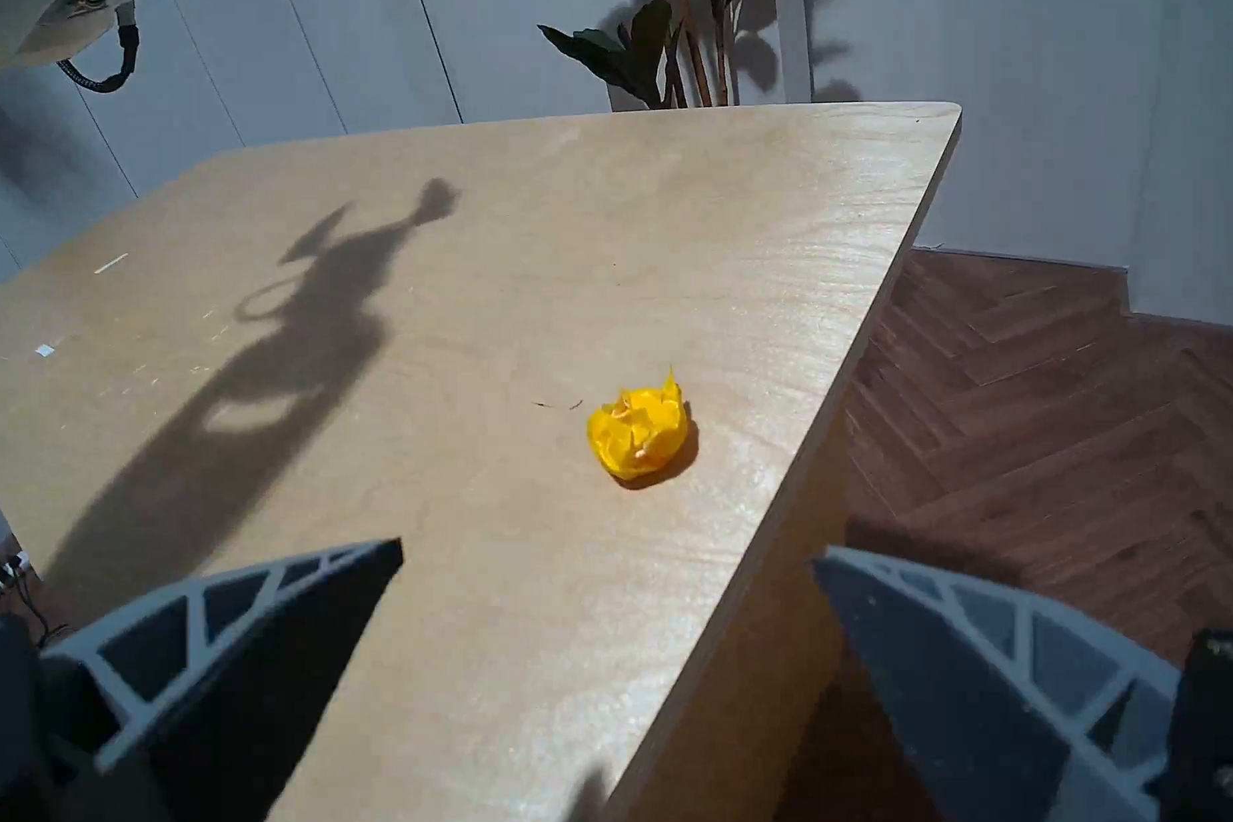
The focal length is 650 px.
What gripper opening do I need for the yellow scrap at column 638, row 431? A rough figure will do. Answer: 4 cm.
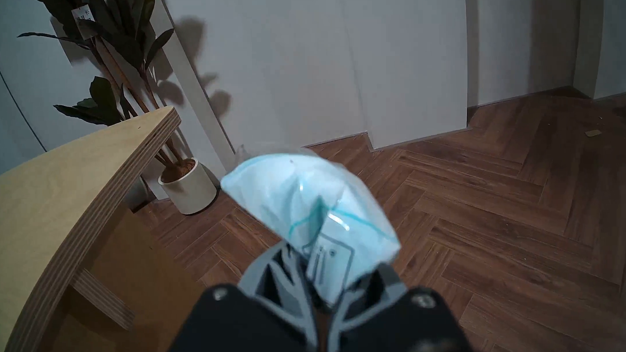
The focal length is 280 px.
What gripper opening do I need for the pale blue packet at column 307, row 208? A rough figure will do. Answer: 4 cm.
